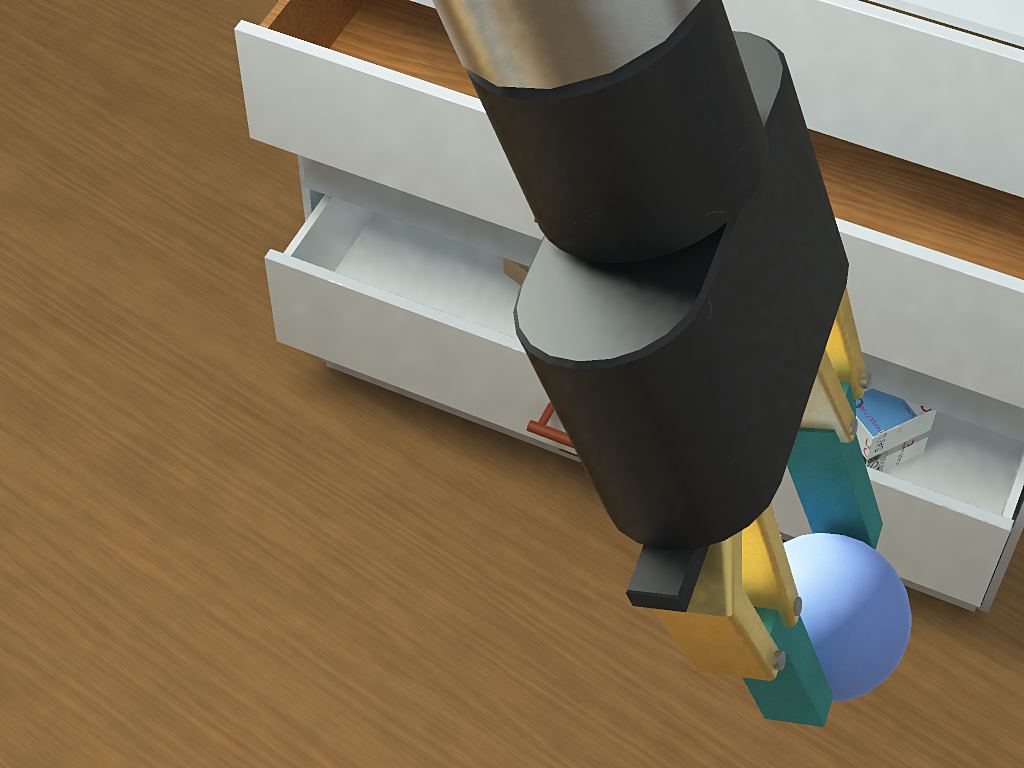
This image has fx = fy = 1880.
The spot at pixel (x=120, y=749) and the spot at pixel (x=497, y=163): which is further from the camera? Answer in a sentence. -> Checking the spot at pixel (x=120, y=749) against the spot at pixel (x=497, y=163), the farther from the camera turns out to be the spot at pixel (x=120, y=749).
How far off is the spot at pixel (x=529, y=142) from whoever took this picture? No need to be exact. Answer in a sentence. -> The range from the camera to the spot at pixel (x=529, y=142) is 0.4 metres.
Please compute the straight-line distance between the spot at pixel (x=782, y=529) and the spot at pixel (x=1001, y=228). No need to be exact. Answer in a sentence. -> The spot at pixel (x=782, y=529) and the spot at pixel (x=1001, y=228) are 0.3 metres apart.
